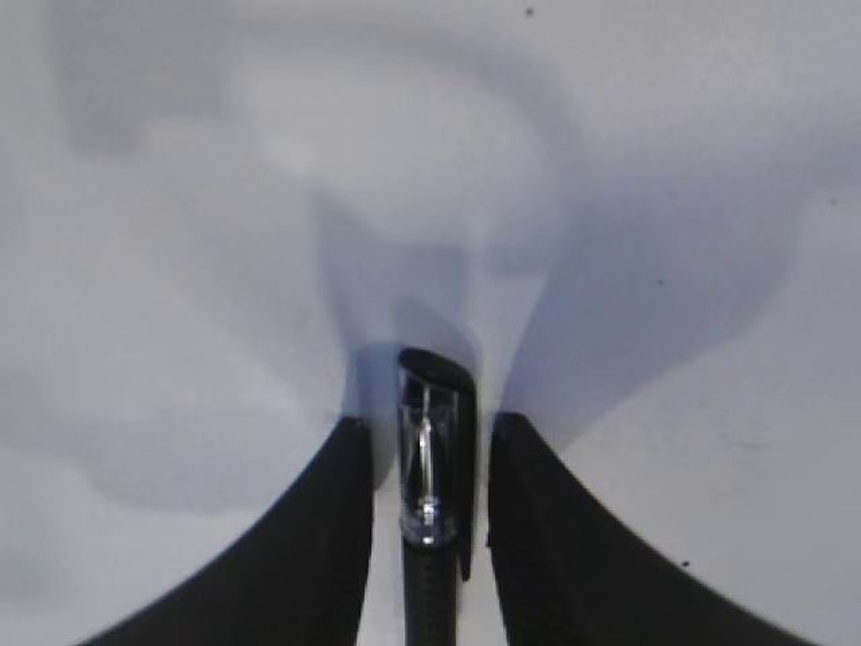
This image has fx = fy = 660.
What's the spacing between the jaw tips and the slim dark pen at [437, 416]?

1.4 cm

